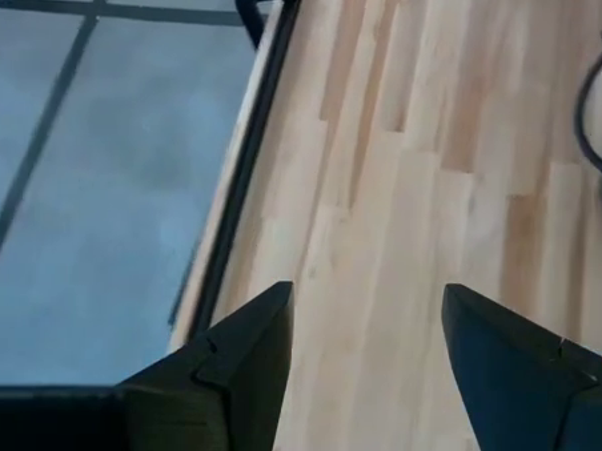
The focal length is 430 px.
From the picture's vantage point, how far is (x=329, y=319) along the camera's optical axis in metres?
0.495

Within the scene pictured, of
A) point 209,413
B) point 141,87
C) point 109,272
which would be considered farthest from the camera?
point 141,87

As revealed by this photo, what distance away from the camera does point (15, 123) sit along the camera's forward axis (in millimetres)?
1898

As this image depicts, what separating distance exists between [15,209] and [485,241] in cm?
184.3

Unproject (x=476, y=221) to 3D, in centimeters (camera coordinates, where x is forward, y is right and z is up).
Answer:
(49.1, 20.6, 0.5)

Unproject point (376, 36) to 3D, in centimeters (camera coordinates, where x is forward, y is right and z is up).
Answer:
(60.0, 10.7, 26.6)

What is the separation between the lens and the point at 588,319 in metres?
0.432

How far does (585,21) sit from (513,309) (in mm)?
397

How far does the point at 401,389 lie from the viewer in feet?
1.494

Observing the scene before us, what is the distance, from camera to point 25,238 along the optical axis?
1714 mm

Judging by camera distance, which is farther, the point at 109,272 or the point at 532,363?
the point at 109,272

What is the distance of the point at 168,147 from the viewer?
66.76 inches

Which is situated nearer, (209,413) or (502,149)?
(209,413)

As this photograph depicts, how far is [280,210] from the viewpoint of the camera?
1.807ft

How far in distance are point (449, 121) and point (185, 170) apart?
50.07 inches

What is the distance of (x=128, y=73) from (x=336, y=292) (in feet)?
5.559

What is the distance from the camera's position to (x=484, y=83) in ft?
1.779

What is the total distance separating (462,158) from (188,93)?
1458 mm

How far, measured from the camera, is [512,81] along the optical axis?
1.752 ft

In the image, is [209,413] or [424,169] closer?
[209,413]

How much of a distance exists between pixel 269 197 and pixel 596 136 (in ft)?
1.334

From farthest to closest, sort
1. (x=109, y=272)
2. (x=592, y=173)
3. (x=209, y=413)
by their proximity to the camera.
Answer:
1. (x=109, y=272)
2. (x=592, y=173)
3. (x=209, y=413)

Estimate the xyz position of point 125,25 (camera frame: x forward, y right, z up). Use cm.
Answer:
(193.7, -75.5, 86.7)
